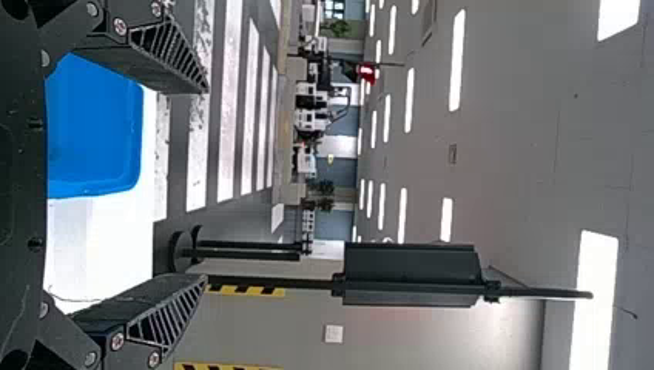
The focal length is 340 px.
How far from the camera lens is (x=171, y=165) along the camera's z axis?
2.11 m

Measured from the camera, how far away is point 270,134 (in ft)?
17.56

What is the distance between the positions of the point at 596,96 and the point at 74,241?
2.61 meters

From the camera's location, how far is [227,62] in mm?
3071

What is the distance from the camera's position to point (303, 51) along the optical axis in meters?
6.19

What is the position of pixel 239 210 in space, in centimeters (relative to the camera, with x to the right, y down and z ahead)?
(-98.0, 30.6, 372.5)

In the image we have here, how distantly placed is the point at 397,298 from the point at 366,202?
6.91 meters

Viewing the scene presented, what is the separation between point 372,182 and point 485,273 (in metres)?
5.29

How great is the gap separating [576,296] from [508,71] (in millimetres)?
2154

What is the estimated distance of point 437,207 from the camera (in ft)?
15.05

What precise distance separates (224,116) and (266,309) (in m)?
1.77

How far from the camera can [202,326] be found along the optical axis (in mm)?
2260

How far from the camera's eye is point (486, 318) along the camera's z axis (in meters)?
2.30

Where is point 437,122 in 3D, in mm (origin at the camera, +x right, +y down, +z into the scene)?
(1556, -863, 4743)

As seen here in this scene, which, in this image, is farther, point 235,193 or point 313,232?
point 313,232

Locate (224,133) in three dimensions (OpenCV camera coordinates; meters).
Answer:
(-0.960, -0.463, 3.099)

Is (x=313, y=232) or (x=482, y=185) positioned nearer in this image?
(x=482, y=185)

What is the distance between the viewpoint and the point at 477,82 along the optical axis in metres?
3.62

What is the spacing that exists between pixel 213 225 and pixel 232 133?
962 millimetres

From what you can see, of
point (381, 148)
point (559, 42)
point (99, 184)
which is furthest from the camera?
point (381, 148)

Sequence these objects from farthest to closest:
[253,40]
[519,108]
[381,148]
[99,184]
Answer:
[381,148]
[253,40]
[519,108]
[99,184]

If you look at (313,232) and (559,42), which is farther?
(313,232)

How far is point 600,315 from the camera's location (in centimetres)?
188.5
